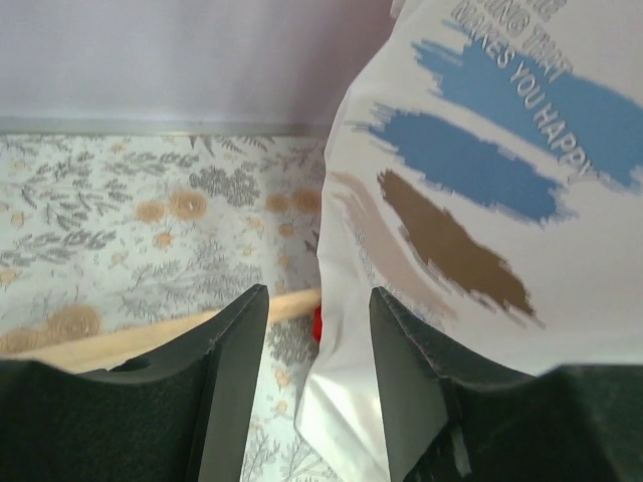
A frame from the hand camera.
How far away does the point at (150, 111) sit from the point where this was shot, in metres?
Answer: 0.491
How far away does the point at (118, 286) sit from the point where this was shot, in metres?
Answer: 0.376
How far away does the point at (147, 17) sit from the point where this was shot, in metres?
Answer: 0.395
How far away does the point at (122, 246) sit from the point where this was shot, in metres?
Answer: 0.397
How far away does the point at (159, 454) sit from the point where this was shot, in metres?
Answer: 0.060
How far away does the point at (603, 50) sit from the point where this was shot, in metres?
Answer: 0.187
